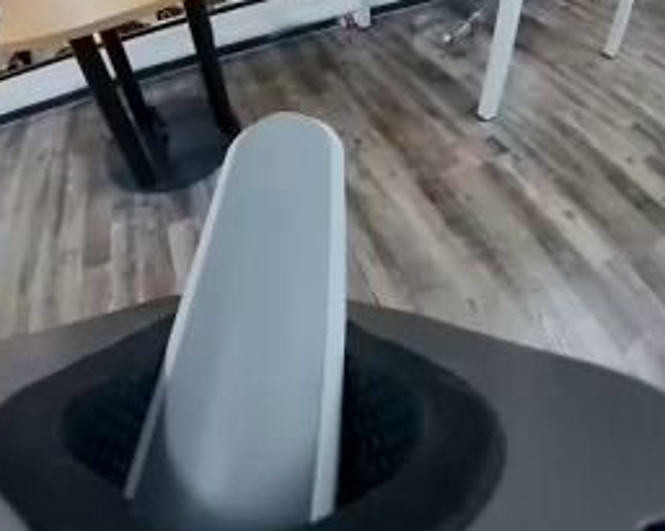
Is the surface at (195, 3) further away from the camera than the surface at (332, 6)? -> no
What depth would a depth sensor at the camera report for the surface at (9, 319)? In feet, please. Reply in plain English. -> About 3.4 ft.
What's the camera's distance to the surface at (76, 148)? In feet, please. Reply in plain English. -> Around 4.6 ft.
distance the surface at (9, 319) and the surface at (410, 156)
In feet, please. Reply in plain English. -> approx 4.7 ft
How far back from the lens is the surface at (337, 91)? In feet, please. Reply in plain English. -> It's about 5.1 ft away.
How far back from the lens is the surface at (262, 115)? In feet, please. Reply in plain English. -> 4.9 ft.
